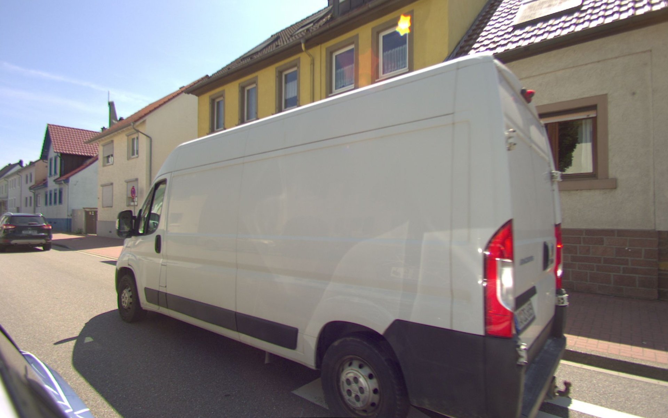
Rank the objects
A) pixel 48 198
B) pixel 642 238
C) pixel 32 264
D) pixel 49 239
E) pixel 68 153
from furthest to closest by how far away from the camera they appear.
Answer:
pixel 48 198 > pixel 68 153 > pixel 49 239 > pixel 32 264 > pixel 642 238

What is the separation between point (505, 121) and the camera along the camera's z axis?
1841 millimetres

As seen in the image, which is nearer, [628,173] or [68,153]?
[628,173]

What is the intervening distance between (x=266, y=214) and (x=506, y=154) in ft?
6.17

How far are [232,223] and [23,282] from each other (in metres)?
7.67

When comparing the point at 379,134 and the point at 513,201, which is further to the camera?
the point at 379,134

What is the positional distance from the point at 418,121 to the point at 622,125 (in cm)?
99

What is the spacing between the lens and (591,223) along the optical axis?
153cm

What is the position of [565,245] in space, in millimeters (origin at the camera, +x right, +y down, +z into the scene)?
(1084, 169, 1588)

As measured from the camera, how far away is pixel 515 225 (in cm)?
173

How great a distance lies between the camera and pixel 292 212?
2.77 meters

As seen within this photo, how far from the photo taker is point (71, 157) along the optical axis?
105 feet

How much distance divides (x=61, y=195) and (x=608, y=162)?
3943 centimetres

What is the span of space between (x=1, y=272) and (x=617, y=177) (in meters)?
12.7

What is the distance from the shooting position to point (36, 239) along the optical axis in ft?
47.9

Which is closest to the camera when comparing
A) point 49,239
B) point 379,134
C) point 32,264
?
point 379,134

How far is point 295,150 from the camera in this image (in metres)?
2.84

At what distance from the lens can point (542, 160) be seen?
1.69 m

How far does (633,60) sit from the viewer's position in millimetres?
1528

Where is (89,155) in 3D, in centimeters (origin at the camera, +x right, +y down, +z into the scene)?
(-2266, -476, 3283)

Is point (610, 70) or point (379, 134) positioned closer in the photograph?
point (610, 70)

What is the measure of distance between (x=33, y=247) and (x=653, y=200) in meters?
19.8

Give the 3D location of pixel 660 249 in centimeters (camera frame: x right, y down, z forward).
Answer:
(137, 17, 143)
